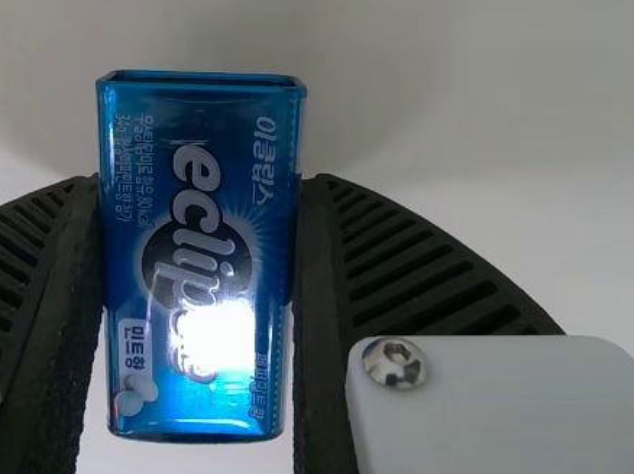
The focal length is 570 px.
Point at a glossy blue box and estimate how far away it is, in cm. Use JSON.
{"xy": [199, 148], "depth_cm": 10.3}
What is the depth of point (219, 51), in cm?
14.0
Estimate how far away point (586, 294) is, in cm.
16.3
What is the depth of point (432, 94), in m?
0.14
